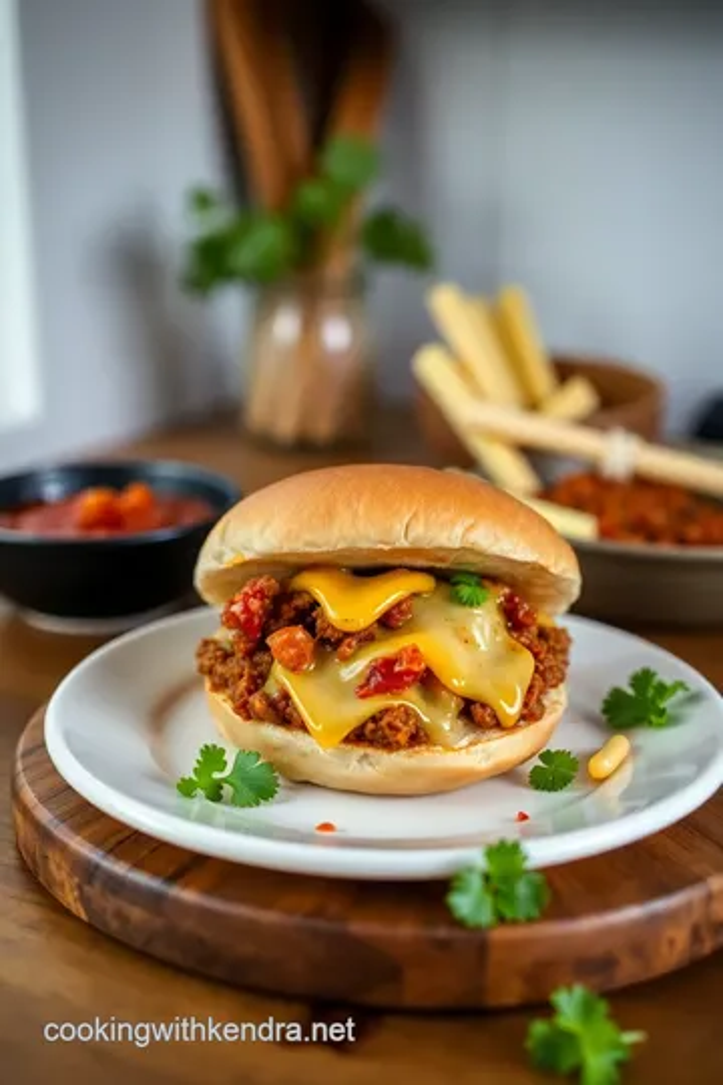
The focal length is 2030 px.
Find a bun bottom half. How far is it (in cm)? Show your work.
Location: (384, 762)
Endpoints: (219, 730), (533, 754)
Size in pixels = √((533 − 219)² + (754 − 730)²) = 315 px
Real size ≈ 8.9 cm
Distance from the camera = focal length × real size ÷ size in pixels = 2030 × 8.9 ÷ 315 = 57.4 cm
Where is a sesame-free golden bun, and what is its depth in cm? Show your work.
Location: (388, 533)
Endpoints: (215, 525), (565, 541)
Size in pixels = √((565 − 215)² + (541 − 525)²) = 350 px
Real size ≈ 10.2 cm
Distance from the camera = focal length × real size ÷ size in pixels = 2030 × 10.2 ÷ 350 = 59.2 cm
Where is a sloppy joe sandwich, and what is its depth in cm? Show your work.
Location: (388, 629)
Endpoints: (203, 597), (569, 645)
Size in pixels = √((569 − 203)² + (645 − 597)²) = 369 px
Real size ≈ 10.7 cm
Distance from the camera = focal length × real size ÷ size in pixels = 2030 × 10.7 ÷ 369 = 58.9 cm
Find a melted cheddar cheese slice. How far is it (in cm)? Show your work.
Location: (446, 656)
Endpoints: (270, 688), (529, 654)
Size in pixels = √((529 − 270)² + (688 − 654)²) = 261 px
Real size ≈ 7.5 cm
Distance from the camera = focal length × real size ÷ size in pixels = 2030 × 7.5 ÷ 261 = 58.3 cm
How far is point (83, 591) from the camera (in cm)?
71.1
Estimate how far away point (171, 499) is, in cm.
77.7
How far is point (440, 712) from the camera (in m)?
0.58
